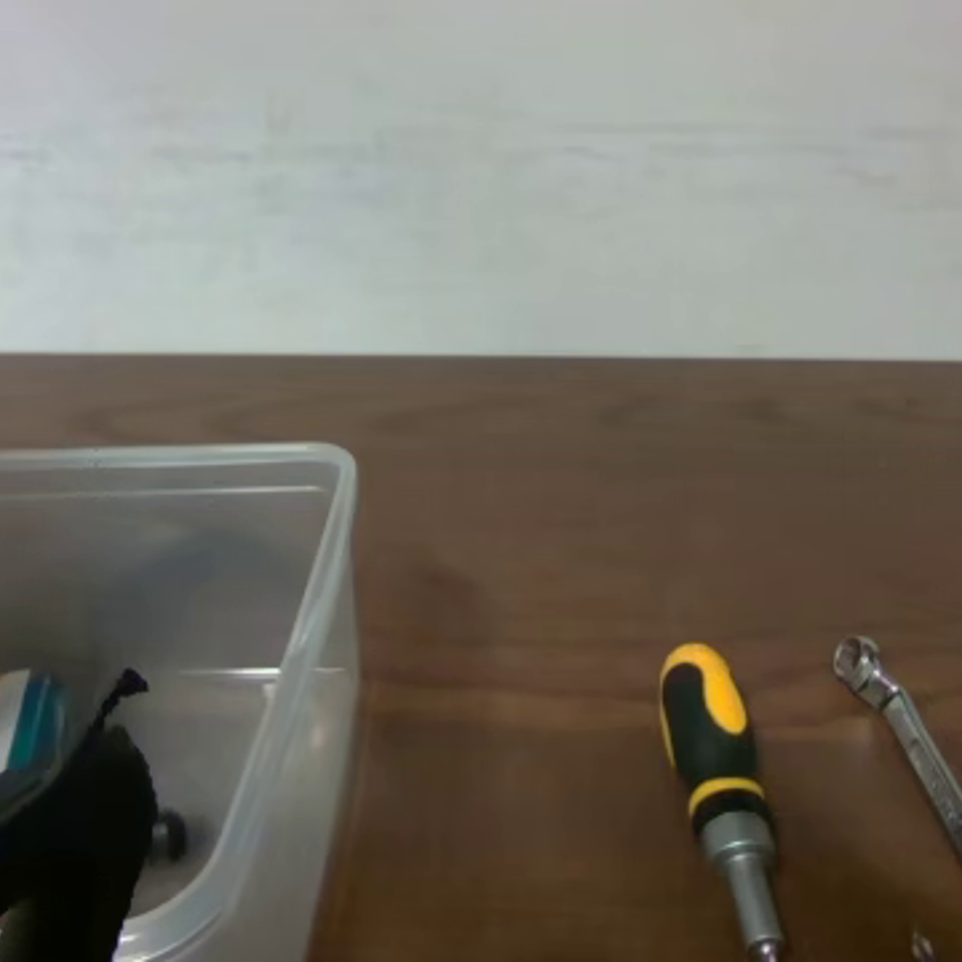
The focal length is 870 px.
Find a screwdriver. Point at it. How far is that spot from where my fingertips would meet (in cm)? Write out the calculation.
Where the fingertips would meet: pixel (554, 796), depth ≈ 9.5 cm
Screwdriver: pixel (704, 712), depth ≈ 28.9 cm
Forward = object depth - fingertip depth = 28.9 - 9.5 = 19.4 cm
Right of the fingertips ≈ 4.9 cm
Down from the fingertips ≈ 4.3 cm
Total distance = √(forward² + right² + down²) = √(19.4² + 4.9² + 4.3²) = 20.5 cm
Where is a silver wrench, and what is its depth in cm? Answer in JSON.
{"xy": [859, 666], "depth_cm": 33.9}
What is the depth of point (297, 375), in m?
0.589
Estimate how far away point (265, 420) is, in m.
0.534
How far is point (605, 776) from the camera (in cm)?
30.3
